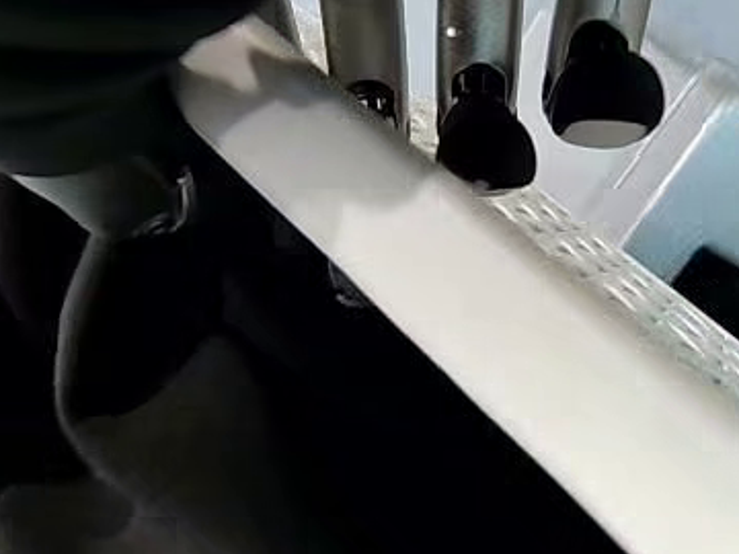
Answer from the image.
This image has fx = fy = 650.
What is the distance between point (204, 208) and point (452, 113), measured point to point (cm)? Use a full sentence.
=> Going straight from point (204, 208) to point (452, 113) covers 5.3 cm.
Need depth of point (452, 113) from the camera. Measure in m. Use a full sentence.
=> The estimated depth of point (452, 113) from the camera is 0.129 m.
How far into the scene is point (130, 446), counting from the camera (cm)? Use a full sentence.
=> From where the picture was taken, point (130, 446) is about 11.8 cm away.
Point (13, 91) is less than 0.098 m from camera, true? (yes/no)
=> yes
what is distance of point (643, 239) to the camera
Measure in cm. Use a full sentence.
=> Point (643, 239) sits 23.0 cm from the camera.
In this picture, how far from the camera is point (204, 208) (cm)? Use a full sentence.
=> Point (204, 208) is at a depth of 11.2 cm.
